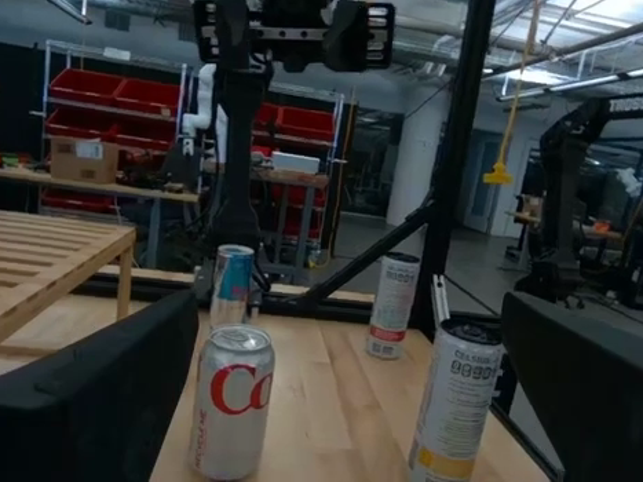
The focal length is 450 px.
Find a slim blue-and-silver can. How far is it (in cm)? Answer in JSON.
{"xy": [234, 262], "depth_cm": 62.7}
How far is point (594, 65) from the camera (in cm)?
436.3
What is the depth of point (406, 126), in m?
5.20
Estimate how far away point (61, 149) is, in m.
2.71
